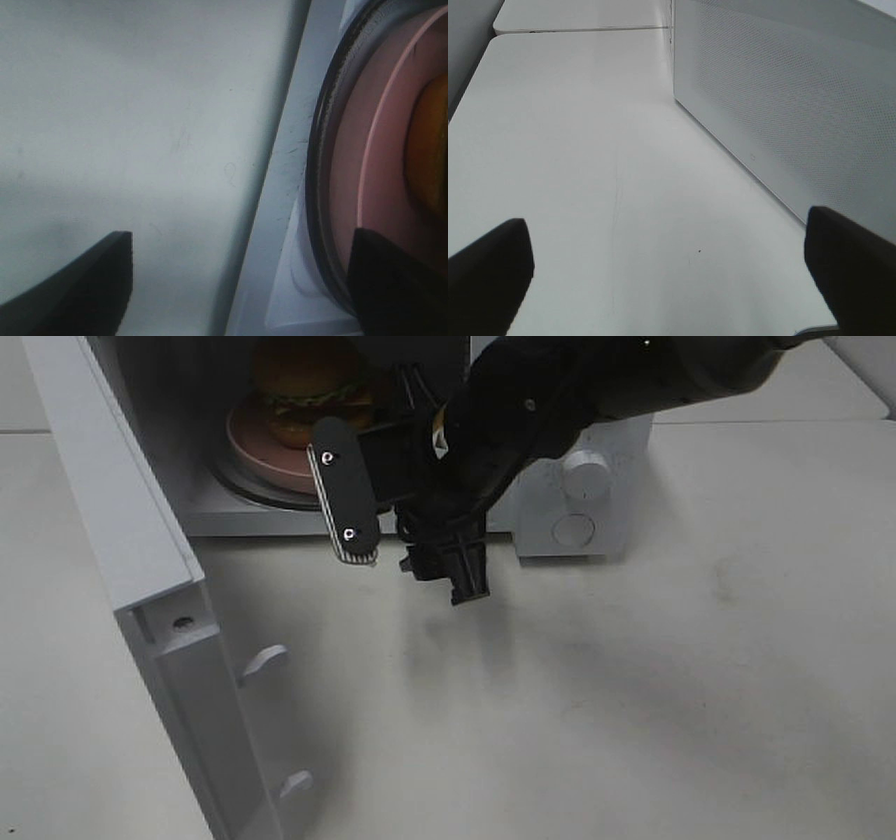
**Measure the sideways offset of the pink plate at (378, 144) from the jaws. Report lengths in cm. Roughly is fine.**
9 cm right.

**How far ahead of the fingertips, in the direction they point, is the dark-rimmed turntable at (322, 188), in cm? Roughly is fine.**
Approx. 8 cm.

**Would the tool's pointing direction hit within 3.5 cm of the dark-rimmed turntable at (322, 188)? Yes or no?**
No.

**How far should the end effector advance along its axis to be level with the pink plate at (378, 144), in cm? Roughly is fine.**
Approx. 13 cm.

